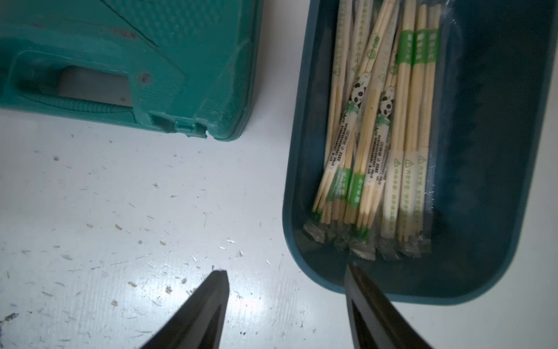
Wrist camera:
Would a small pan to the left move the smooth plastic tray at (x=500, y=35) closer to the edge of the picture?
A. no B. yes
B
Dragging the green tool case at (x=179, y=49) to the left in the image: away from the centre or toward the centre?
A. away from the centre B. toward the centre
A
